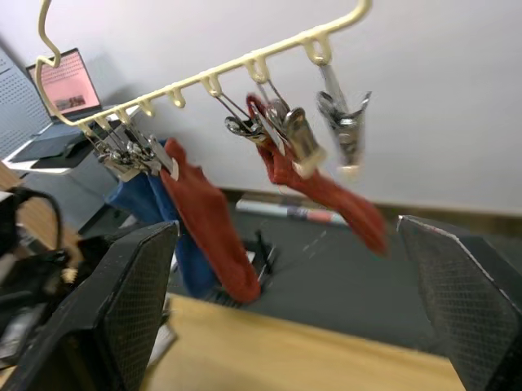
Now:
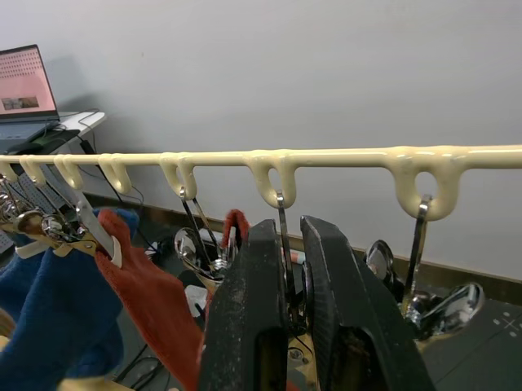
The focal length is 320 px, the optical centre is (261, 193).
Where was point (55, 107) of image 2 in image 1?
[99, 102]
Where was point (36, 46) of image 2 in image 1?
[76, 50]
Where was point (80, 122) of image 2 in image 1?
hidden
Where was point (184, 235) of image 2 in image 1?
moved
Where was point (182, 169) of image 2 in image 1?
moved
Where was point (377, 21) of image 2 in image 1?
out of view
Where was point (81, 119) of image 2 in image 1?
hidden
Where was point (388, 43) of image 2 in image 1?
out of view
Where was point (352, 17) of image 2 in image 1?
out of view
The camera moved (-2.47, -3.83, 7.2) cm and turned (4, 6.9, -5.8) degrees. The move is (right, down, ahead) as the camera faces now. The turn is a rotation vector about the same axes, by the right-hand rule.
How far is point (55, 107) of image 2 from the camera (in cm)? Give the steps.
In image 1: (99, 102)
Lens distortion: small
With the camera's turn undone = (99, 102) rotated by (-4, -6.9, 5.8) degrees = (61, 102)
Parallax in x = 61 − 55 = 6 px, too small to triangulate
Depth ≈ 101.3 cm
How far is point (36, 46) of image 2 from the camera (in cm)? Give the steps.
In image 1: (76, 50)
Lens distortion: small
With the camera's turn undone = (76, 50) rotated by (-4, -6.9, 5.8) degrees = (43, 46)
Parallax in x = 43 − 36 = 7 px, too small to triangulate
Depth ≈ 96.6 cm
